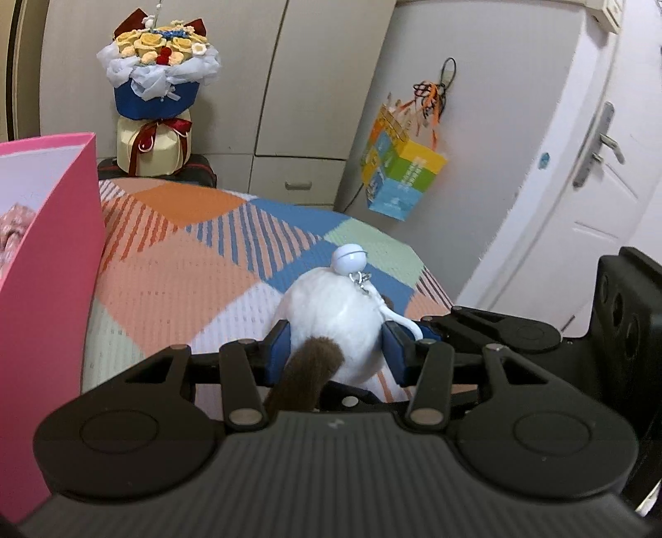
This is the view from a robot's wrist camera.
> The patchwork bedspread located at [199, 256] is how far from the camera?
10.9 in.
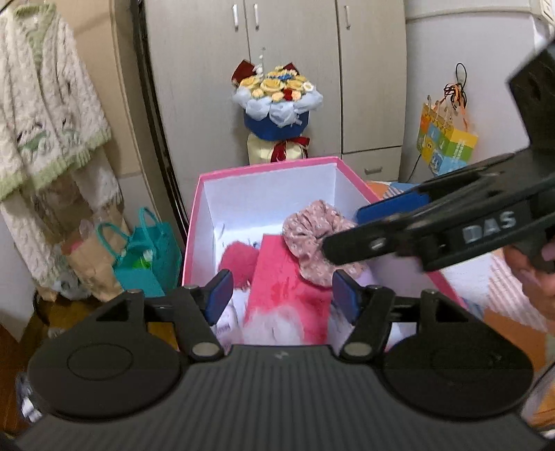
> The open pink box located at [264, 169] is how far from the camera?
14.1 in.
